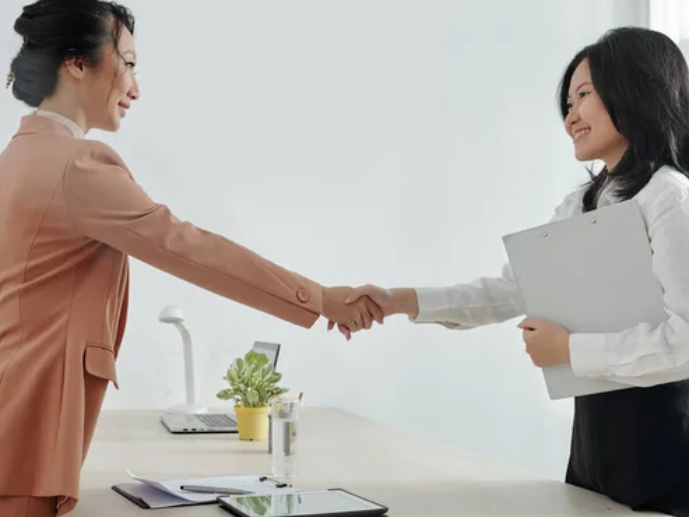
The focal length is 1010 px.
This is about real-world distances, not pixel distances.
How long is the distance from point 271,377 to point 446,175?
1.44 m

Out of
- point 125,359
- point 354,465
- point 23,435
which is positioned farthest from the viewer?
point 125,359

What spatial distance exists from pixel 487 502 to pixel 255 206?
198 cm

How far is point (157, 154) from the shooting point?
3.46 meters

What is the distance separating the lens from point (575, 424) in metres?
2.03

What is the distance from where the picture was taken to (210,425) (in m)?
2.81

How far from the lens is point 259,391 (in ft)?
8.62

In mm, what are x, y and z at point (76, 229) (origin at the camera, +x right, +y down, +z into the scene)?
(-442, -47, 1668)

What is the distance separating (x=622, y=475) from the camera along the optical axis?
1781 mm

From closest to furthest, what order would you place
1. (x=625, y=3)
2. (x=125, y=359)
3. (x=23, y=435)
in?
1. (x=23, y=435)
2. (x=125, y=359)
3. (x=625, y=3)

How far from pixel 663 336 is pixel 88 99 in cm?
110

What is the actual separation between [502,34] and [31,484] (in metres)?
2.81

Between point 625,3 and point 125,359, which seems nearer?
point 125,359

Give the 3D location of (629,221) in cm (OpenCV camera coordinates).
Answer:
(49, -6, 173)

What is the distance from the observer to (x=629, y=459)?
5.85 feet

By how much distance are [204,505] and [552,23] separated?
2.82 m

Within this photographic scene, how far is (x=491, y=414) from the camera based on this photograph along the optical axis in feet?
12.6

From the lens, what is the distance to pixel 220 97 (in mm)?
3527

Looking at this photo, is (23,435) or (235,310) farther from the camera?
(235,310)

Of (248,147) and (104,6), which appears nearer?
(104,6)

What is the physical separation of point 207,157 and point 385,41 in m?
0.80

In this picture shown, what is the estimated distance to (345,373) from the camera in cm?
365

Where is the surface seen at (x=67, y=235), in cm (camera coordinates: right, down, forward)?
(-45, -4, 166)
